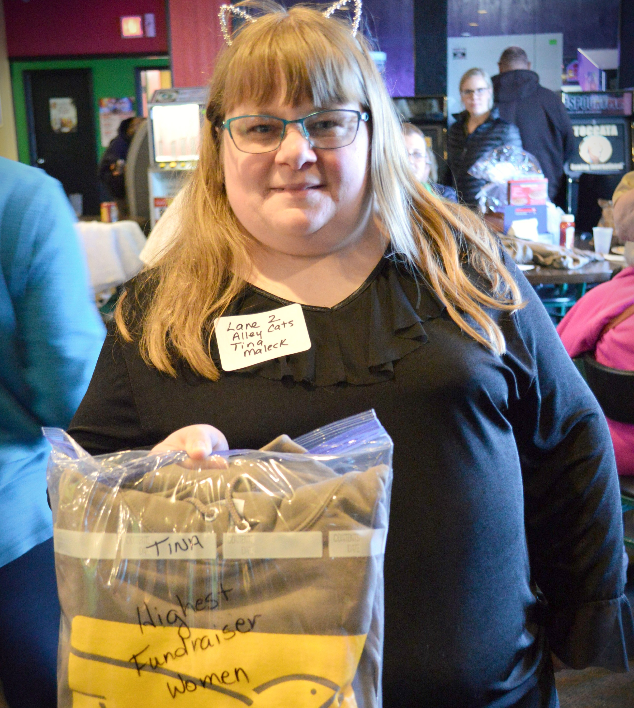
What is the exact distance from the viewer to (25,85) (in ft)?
30.4

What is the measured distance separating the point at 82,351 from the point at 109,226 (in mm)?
3094

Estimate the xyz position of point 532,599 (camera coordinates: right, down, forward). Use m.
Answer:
(0.34, 0.38, 1.07)

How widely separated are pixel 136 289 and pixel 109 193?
5.28 m

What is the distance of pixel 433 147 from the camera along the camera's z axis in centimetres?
619

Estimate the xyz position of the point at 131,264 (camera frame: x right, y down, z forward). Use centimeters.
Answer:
(-115, -56, 424)

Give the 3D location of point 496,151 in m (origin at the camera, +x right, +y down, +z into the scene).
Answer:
(1.07, -1.20, 4.07)

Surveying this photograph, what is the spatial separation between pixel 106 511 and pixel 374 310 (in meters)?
0.47

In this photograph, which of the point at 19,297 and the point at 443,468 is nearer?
the point at 443,468

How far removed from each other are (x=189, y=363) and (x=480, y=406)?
42cm

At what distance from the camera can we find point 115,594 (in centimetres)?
74

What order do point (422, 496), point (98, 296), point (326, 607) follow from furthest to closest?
1. point (98, 296)
2. point (422, 496)
3. point (326, 607)

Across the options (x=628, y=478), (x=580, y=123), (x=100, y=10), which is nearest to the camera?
(x=628, y=478)

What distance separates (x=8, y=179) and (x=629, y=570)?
7.56 ft

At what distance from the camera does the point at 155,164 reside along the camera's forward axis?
5.04 meters

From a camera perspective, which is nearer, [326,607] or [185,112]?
[326,607]

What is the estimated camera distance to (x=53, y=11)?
8.87 m

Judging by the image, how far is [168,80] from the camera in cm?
900

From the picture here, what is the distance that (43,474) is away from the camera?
1.34 m

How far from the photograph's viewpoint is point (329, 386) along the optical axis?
0.96m

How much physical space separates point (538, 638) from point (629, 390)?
2.98 feet

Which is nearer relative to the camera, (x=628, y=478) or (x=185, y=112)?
(x=628, y=478)

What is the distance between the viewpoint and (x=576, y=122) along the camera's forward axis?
6895mm
